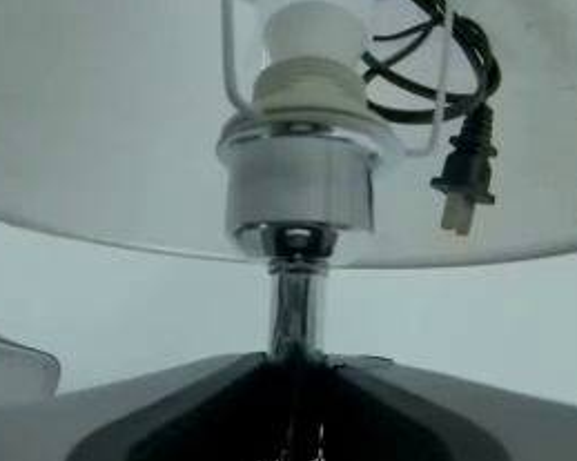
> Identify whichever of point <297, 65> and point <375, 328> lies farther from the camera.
Point <375, 328>.
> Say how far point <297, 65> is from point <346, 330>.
36.0 cm.
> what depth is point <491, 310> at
35.5 cm.
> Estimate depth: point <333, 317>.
41.9 cm.
